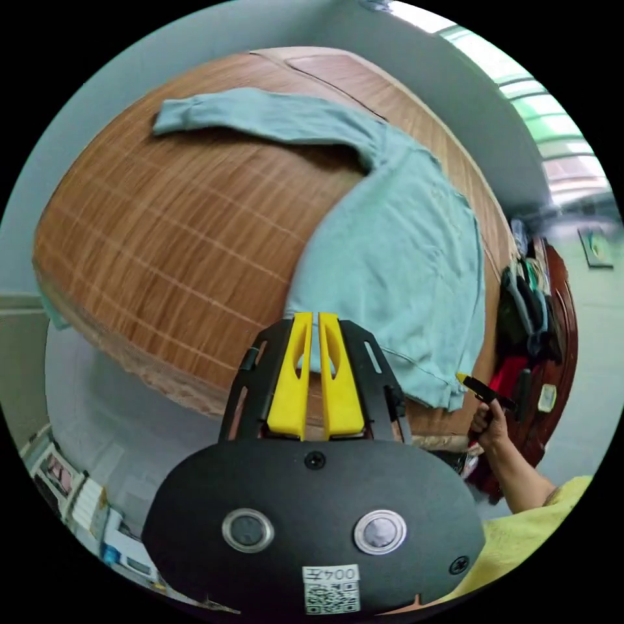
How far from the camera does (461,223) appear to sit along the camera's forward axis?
1.456 feet

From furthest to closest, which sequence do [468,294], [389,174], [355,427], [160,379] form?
[468,294] → [389,174] → [160,379] → [355,427]

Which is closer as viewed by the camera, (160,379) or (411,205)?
(160,379)

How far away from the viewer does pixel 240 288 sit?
0.235 m

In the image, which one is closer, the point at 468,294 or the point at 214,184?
the point at 214,184

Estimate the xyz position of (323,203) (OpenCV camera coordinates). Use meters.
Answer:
(0.017, -0.195, 0.277)

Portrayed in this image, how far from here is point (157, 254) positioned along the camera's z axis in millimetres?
190

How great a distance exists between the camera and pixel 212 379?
0.222 metres

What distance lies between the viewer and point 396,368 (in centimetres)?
32.7

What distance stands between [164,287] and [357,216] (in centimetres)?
32.1

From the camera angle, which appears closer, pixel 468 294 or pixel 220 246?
pixel 220 246

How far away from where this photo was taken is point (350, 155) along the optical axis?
0.294 m

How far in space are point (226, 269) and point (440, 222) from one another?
52.5 cm

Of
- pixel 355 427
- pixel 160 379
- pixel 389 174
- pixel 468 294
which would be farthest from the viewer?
pixel 468 294

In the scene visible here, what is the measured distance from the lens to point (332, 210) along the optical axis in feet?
0.887

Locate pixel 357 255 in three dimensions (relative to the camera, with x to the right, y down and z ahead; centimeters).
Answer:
(7.4, -10.3, 29.1)

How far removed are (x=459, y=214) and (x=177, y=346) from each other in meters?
0.803

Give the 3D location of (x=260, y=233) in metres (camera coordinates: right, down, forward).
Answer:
(-0.076, -0.122, 0.243)

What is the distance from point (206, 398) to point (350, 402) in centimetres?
24.7

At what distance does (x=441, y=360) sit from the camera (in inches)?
15.40

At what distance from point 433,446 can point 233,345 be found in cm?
68.9

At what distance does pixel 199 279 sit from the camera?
21.5 cm

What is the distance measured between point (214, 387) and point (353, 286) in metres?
0.259
